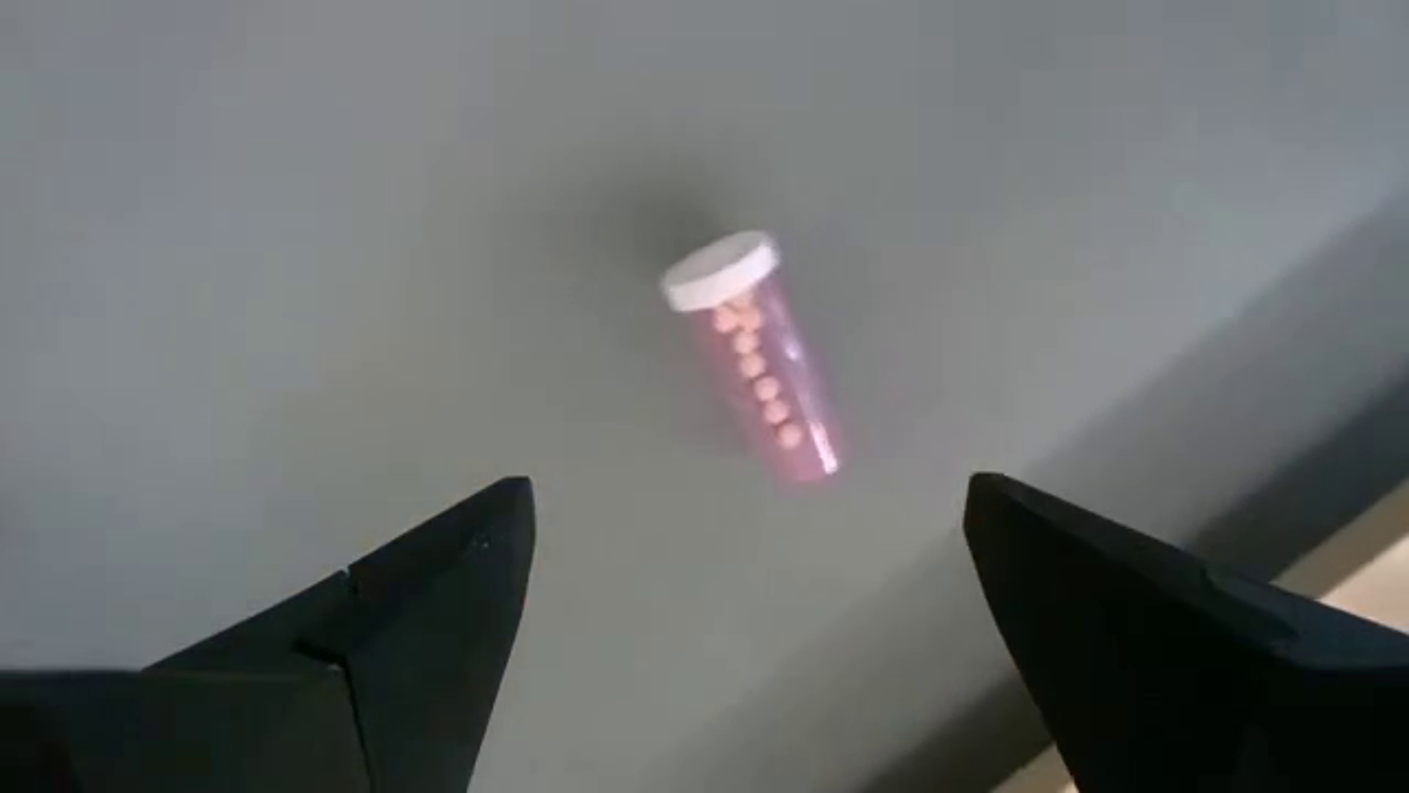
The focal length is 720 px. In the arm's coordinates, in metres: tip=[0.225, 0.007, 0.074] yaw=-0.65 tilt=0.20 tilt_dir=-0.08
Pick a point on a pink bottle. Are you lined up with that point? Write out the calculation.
Pink bottle: at (756, 355)
Spot straight below the gripper: (693, 393)
Gap right in the picture ≈ 0.014 m
Gap up in the picture ≈ 0.011 m
Picture right, in the arm's axes = (cos(yaw), sin(yaw)) = (cos(-0.65), sin(-0.65)) = (0.796, -0.605)
Picture up, in the arm's axes = (-sin(yaw), cos(yaw)) = (0.605, 0.796)
Move = gap right * picture right + gap up * picture up = 0.014 * (0.796, -0.605) + 0.011 * (0.605, 0.796) = (0.018, 0.000) m
Goal = tip + move = (0.225, 0.007) + (0.018, 0.000) = (0.243, 0.007) m
Distance to move = sqrt(0.018^2 + 0.000^2) = 0.018 m
Lined up (within 0.02 m)? 0.018 < 0.02, so yes
